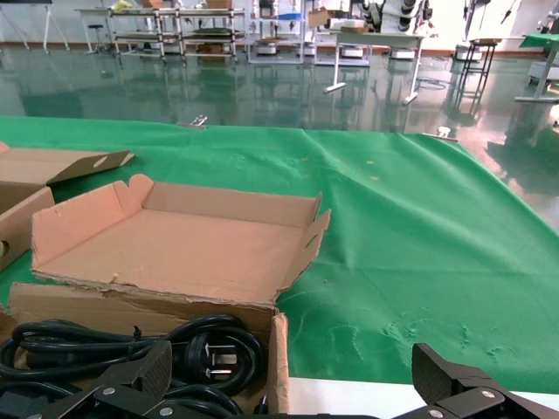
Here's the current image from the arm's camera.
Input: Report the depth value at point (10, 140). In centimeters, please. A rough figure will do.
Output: 66 centimeters
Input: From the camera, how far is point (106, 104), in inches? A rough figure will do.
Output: 127 inches
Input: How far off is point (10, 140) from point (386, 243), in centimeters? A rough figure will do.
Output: 72 centimeters
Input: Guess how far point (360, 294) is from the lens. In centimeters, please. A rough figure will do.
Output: 32 centimeters
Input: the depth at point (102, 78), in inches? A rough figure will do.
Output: 154 inches
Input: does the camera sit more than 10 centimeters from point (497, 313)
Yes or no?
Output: yes
